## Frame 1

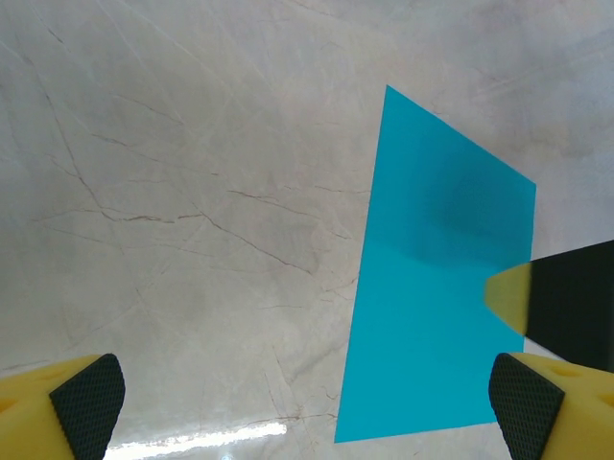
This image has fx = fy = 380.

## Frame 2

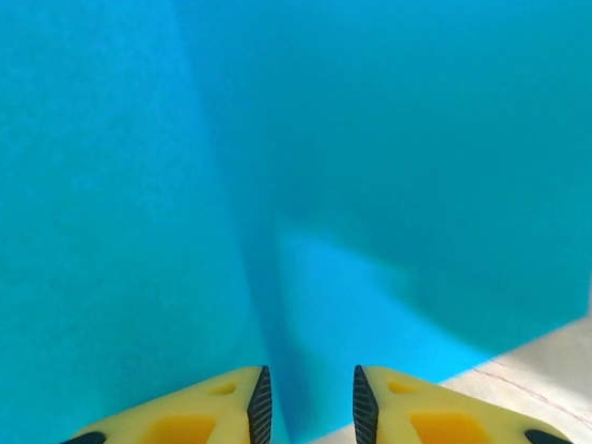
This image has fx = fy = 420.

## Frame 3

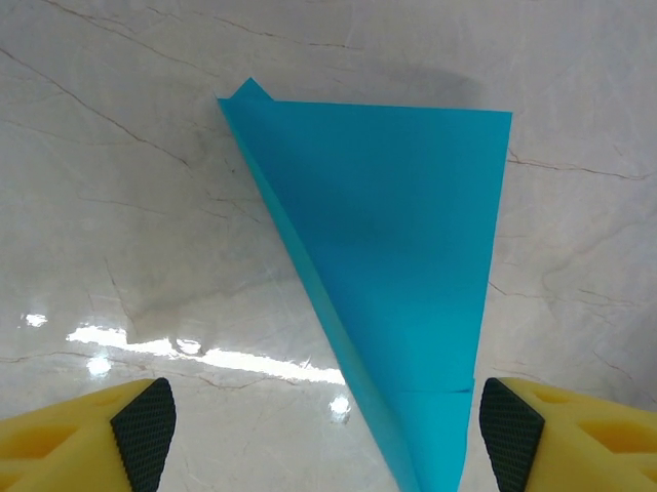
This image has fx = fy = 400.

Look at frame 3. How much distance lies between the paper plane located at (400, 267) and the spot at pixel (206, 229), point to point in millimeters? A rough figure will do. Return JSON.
{"estimate_mm": 67}
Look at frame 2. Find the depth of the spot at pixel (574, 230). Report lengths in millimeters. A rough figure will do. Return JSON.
{"estimate_mm": 77}
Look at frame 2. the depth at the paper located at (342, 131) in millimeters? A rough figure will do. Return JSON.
{"estimate_mm": 95}
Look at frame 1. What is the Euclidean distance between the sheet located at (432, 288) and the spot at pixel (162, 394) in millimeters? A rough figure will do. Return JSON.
{"estimate_mm": 167}
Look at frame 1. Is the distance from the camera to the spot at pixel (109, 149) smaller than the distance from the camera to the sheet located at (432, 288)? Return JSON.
{"estimate": true}
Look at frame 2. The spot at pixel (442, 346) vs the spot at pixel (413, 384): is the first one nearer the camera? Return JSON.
{"estimate": false}
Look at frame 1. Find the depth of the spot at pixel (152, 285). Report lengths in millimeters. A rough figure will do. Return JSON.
{"estimate_mm": 139}
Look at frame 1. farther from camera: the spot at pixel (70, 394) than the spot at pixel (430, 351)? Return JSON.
{"estimate": false}
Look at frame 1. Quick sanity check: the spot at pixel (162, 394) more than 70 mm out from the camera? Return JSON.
{"estimate": true}
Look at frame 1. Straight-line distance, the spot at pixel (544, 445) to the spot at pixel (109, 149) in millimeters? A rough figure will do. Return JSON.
{"estimate_mm": 147}
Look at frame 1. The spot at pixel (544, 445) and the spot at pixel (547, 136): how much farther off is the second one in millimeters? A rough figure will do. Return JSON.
{"estimate_mm": 269}
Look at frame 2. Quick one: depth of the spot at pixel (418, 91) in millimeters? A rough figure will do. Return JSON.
{"estimate_mm": 87}
